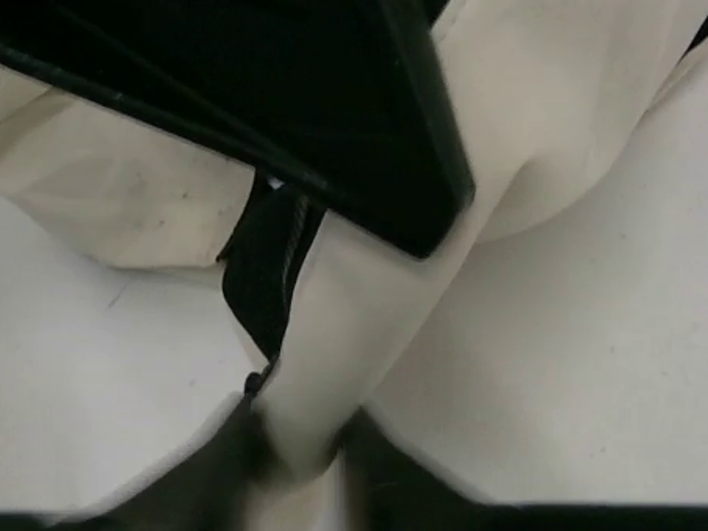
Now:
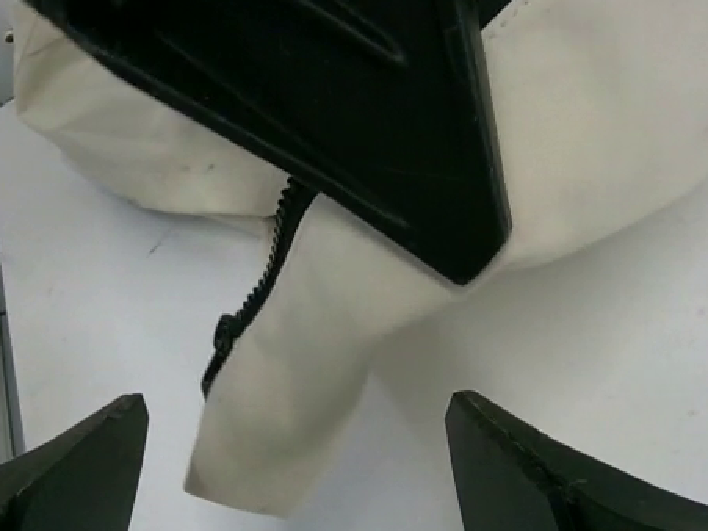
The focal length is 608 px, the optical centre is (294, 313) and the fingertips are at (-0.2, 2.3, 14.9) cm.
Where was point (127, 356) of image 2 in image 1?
[90, 405]
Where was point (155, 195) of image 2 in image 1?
[114, 250]
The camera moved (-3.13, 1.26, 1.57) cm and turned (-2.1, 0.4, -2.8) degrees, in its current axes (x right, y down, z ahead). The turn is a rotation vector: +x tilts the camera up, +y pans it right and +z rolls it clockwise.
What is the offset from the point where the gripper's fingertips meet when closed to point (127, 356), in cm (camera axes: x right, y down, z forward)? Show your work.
In image 1: (90, 405)
Lens distortion: small
With the camera's turn undone = (90, 405) rotated by (2.1, -0.4, 2.8) degrees = (83, 372)
Disparity in x = 83 - 127 = -44 px
Pixels from centre = 83 - 294 = -211 px
Depth = (focal length * move right - pixels from centre * move ahead) / disparity = (608 * (-3.13) - (-211) * 1.57) / (-44) = (-1903.04 - (-331.27)) / (-44) = -1571.77 / (-44) = 35.7 cm
Right of the camera = (x - centre x) * depth / focal length = (127 - 294) * 35.7 / 608 = -9.8 cm
Down from the camera = (y - centre y) * depth / focal length = (356 - 313) * 35.7 / 608 = 2.5 cm
From the fingertips = (right, down, depth) - fingertips = (-9.8, 2.5, 35.7) - (-0.2, 2.3, 14.9) = (-9.6, 0.2, 20.8) cm
Between the fingers? no
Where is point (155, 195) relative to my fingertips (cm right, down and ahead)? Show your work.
In image 1: (114, 250)
Lens distortion: small
With the camera's turn undone = (114, 250) rotated by (2.1, -0.4, 2.8) degrees = (112, 218)
Disparity in x = 112 - 155 = -43 px
Pixels from centre = 112 - 294 = -182 px
Depth = (focal length * move right - pixels from centre * move ahead) / disparity = (608 * (-3.13) - (-182) * 1.57) / (-43) = (-1903.04 - (-285.74)) / (-43) = -1617.3 / (-43) = 37.6 cm
Right of the camera = (x - centre x) * depth / focal length = (155 - 294) * 37.6 / 608 = -8.6 cm
Down from the camera = (y - centre y) * depth / focal length = (195 - 313) * 37.6 / 608 = -7.3 cm
From the fingertips = (right, down, depth) - fingertips = (-8.6, -7.3, 37.6) - (-0.2, 2.3, 14.9) = (-8.4, -9.6, 22.7) cm
Between the fingers? no
